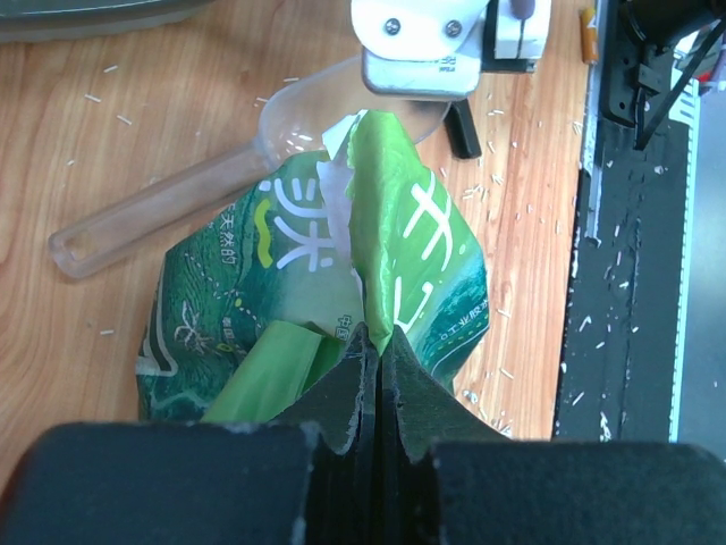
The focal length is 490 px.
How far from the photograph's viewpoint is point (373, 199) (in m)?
0.13

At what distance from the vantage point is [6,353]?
0.24m

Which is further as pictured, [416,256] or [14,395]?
[14,395]

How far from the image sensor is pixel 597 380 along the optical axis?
371mm

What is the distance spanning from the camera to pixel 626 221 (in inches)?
15.48

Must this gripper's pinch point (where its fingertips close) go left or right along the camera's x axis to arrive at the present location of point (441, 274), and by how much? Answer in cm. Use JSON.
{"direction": "right", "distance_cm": 2.0}

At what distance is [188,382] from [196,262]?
45 mm

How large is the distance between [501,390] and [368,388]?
0.27 meters

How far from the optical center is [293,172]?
6.34 inches

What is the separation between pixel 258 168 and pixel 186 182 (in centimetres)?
4.0

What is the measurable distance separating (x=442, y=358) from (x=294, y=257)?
2.43 inches

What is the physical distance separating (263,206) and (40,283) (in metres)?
0.16

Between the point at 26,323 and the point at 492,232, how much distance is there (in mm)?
285

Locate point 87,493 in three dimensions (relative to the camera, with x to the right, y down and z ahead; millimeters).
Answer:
(-18, 14, 32)

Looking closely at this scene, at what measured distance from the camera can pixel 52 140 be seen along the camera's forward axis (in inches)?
10.15

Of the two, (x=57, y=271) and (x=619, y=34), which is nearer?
(x=57, y=271)

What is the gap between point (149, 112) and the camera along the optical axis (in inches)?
10.81

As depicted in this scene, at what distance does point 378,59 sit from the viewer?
16.5 centimetres

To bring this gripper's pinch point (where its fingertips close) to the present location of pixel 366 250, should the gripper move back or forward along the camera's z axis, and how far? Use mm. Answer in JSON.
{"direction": "back", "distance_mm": 23}

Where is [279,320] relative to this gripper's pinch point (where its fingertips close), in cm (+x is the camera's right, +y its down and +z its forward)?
(-3.0, -0.4, 0.4)

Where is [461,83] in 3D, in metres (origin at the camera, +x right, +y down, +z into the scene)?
(0.033, -0.064, 0.165)

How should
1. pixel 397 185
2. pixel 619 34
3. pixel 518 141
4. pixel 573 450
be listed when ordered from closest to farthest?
pixel 573 450
pixel 397 185
pixel 518 141
pixel 619 34

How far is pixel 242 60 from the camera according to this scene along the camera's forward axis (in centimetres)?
29.5

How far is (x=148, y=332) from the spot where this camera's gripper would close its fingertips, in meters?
0.11

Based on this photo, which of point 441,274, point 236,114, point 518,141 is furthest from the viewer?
point 518,141

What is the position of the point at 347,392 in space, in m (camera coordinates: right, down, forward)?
(-0.003, 0.023, 0.093)

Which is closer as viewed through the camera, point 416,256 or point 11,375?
point 416,256
